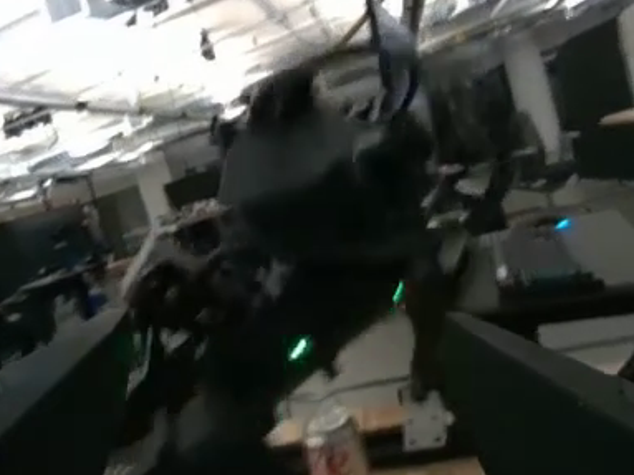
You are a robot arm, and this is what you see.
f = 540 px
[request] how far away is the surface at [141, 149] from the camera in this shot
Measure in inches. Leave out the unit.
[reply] 192.3
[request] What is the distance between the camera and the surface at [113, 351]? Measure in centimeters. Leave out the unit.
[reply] 8.9
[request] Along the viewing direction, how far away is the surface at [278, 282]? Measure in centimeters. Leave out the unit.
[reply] 26.5
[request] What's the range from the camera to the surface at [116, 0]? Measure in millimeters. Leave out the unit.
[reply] 3413
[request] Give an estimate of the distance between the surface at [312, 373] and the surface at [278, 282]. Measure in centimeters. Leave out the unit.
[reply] 5.0
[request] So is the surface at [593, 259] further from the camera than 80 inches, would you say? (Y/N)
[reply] N
